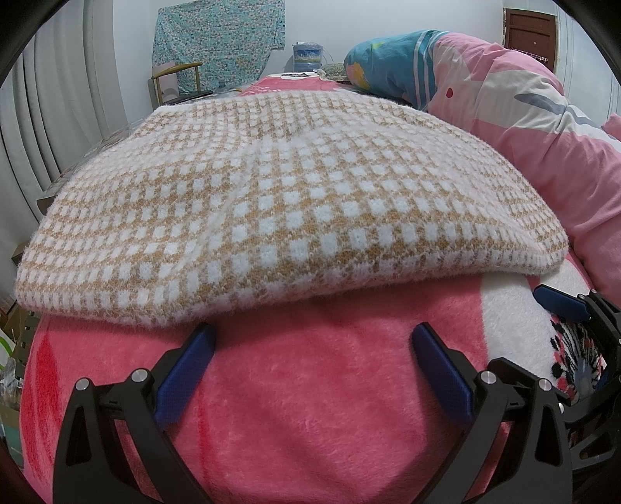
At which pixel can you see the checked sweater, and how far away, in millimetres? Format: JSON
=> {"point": [280, 193], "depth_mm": 113}
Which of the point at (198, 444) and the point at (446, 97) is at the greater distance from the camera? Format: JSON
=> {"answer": "point at (446, 97)"}
